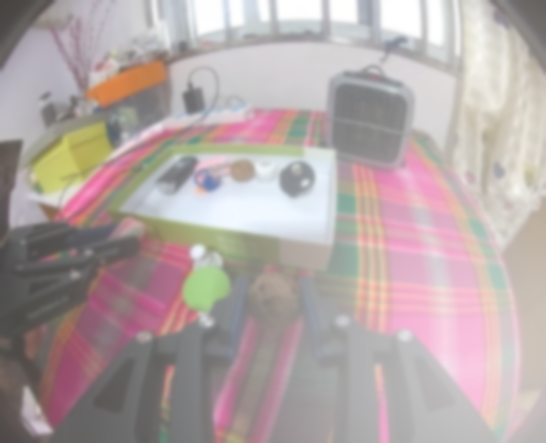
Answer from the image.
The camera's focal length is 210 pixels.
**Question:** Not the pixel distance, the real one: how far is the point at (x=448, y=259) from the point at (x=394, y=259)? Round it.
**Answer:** around 3 inches

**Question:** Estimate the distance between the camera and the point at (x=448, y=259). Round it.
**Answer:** around 6 inches

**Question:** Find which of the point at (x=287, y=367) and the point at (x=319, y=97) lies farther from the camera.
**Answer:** the point at (x=319, y=97)

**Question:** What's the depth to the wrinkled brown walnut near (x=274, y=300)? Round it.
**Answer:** around 4 inches

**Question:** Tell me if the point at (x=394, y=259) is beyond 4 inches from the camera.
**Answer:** yes

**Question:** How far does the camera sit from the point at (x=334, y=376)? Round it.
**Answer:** around 4 inches

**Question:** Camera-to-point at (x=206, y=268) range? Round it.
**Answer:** around 5 inches

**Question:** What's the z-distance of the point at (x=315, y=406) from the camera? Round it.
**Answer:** around 4 inches

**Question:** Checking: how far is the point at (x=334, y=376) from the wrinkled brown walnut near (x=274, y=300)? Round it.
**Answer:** around 3 inches

